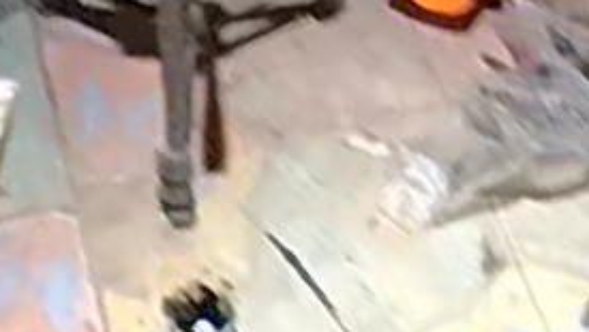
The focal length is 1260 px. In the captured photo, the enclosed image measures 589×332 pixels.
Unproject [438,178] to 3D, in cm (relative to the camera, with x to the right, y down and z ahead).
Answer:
(14.1, 1.3, 124.4)

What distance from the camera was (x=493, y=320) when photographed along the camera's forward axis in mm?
1181

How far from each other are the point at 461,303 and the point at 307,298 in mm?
146

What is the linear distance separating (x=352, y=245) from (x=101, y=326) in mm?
253

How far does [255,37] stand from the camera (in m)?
1.343

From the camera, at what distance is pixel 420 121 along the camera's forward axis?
1.284 meters

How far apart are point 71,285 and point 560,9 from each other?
1.868ft

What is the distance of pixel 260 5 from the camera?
1378 millimetres

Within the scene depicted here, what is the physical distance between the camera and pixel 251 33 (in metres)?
1.343

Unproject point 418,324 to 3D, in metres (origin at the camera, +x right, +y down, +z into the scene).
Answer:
(0.116, 0.148, 1.186)

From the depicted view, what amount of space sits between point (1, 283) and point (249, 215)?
248 millimetres

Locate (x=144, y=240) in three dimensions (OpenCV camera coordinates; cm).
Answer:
(-14.6, 7.3, 123.1)

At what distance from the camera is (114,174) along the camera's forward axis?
50.47 inches

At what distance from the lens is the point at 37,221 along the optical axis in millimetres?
1248

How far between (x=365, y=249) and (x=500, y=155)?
0.160 meters

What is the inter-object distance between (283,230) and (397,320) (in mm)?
144

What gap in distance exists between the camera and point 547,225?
4.041ft

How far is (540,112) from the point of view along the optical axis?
1.237 meters
